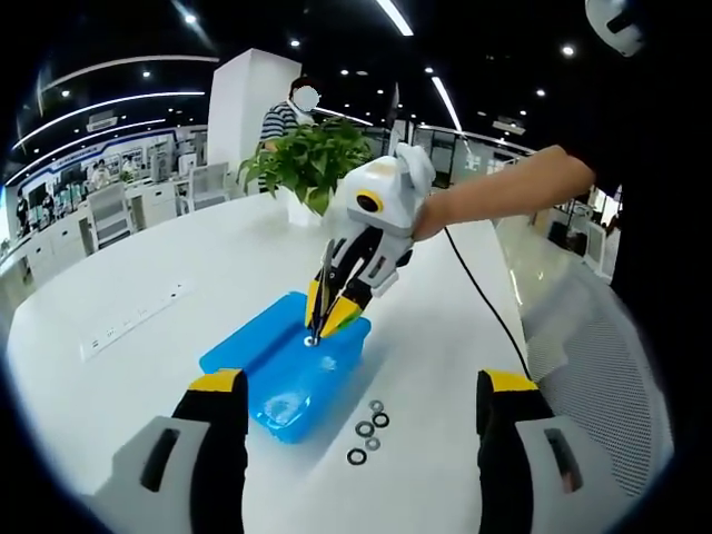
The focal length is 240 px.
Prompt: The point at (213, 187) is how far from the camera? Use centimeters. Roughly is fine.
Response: 209

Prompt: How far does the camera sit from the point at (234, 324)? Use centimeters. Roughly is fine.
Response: 31

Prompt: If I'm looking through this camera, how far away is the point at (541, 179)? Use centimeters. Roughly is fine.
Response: 22

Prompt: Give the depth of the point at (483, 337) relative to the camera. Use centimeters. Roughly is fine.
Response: 33

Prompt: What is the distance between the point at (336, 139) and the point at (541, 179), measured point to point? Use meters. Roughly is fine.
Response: 0.55

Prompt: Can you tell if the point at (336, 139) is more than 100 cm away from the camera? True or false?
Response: False

